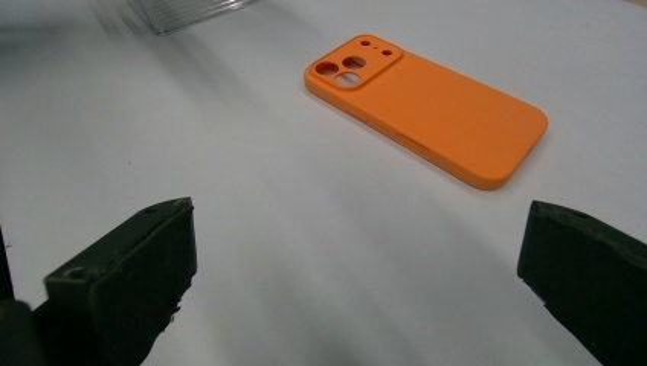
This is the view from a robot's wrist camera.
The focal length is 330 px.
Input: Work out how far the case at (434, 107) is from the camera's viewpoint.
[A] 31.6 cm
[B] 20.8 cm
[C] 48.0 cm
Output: B
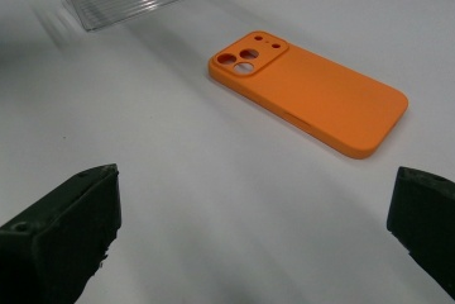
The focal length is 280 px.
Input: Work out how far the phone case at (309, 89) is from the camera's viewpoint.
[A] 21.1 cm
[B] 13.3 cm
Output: A
